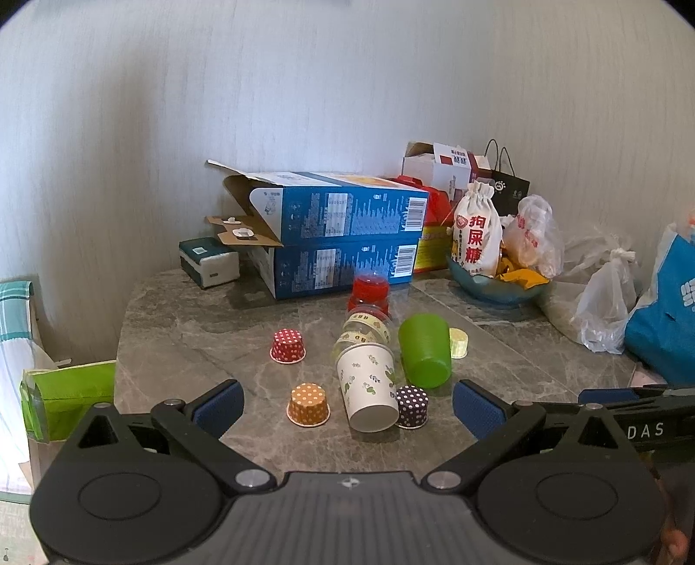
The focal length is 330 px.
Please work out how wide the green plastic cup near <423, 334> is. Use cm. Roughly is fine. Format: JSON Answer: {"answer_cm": 6}
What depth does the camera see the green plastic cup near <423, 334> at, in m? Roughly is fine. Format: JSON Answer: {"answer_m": 0.41}
